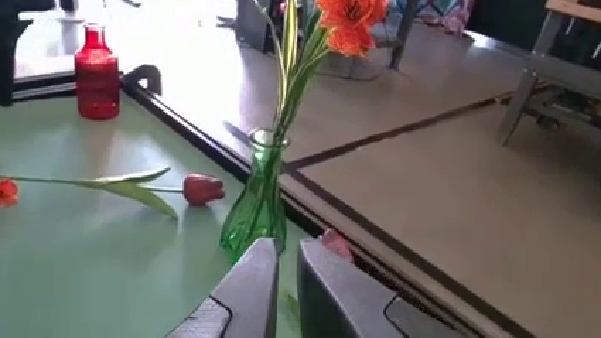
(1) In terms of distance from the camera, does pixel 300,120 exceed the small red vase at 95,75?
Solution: Yes.
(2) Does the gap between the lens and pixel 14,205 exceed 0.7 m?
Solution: No.
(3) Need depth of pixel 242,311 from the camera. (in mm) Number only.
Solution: 67
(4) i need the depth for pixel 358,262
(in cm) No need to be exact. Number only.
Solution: 46
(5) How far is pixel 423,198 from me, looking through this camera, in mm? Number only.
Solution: 2267
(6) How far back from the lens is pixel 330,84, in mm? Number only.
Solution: 3389
